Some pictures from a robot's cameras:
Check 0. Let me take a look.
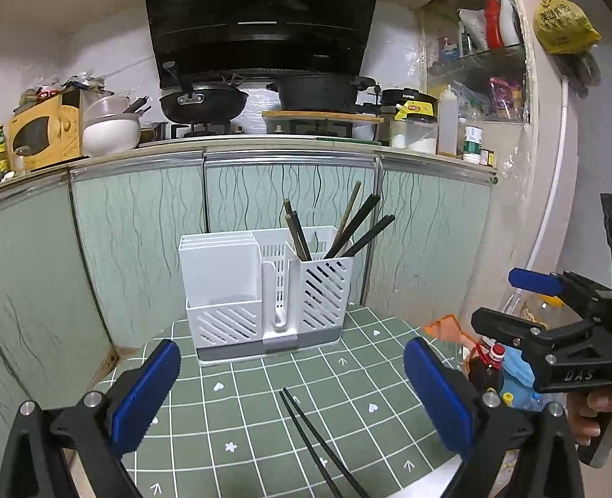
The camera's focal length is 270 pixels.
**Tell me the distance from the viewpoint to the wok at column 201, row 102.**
It's about 72.4 cm away.

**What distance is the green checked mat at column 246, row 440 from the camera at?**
Roughly 25.9 cm.

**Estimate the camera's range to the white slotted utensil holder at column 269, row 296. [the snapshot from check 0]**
The camera is 36.8 cm from the white slotted utensil holder at column 269, row 296.

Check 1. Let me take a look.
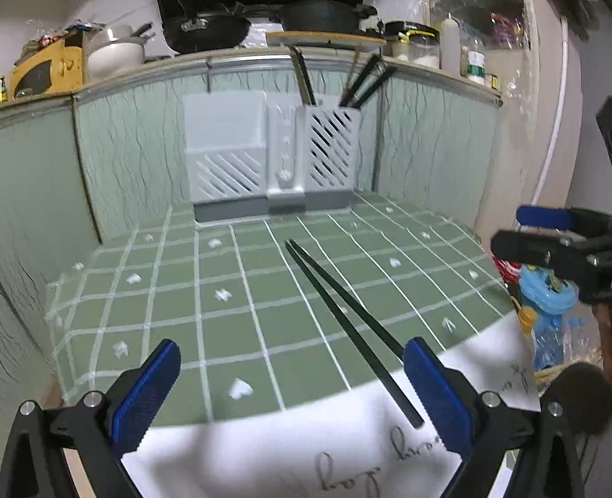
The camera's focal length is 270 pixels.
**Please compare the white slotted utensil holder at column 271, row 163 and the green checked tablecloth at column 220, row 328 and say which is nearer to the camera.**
The green checked tablecloth is nearer the lens.

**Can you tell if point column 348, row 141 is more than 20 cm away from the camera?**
yes

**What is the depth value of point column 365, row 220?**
That's 40.9 cm.

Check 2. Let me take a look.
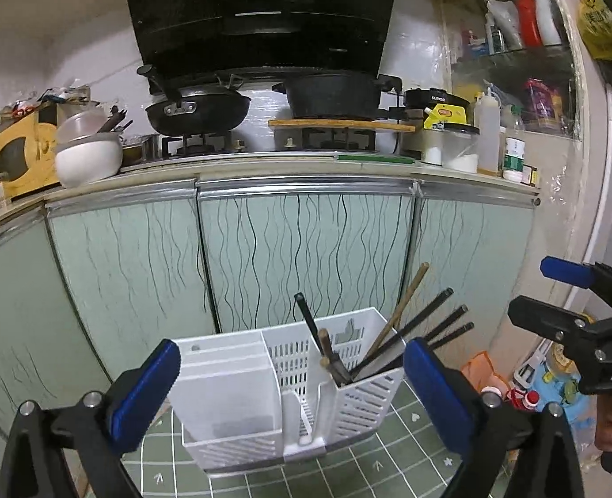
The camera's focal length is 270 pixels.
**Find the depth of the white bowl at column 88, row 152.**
43.3 cm or so.

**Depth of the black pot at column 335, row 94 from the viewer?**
64.9 cm or so.

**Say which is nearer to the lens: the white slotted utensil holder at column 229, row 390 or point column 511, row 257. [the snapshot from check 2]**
Looks like the white slotted utensil holder at column 229, row 390.

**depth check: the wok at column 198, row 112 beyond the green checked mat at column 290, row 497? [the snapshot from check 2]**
yes

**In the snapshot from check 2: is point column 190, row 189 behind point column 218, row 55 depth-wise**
no

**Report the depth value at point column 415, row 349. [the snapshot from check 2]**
Approximately 9.9 cm.

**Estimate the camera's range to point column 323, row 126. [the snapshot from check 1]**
Somewhere near 34.4 cm.

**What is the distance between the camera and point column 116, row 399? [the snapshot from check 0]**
Maybe 6.0 cm.

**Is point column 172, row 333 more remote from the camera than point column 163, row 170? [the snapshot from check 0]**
no

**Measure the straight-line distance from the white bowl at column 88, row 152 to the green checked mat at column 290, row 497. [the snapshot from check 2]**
My estimate is 73.3 cm.

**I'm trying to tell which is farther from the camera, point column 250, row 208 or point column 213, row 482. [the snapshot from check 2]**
The farther one is point column 250, row 208.

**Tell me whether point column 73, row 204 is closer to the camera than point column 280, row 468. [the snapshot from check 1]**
no

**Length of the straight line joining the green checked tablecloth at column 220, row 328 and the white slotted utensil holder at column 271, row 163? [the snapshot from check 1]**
About 23.1 cm apart.

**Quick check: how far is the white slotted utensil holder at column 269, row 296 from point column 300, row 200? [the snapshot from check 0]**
Approximately 38.5 cm.

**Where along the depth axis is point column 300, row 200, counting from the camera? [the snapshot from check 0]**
Close to 69.8 cm.

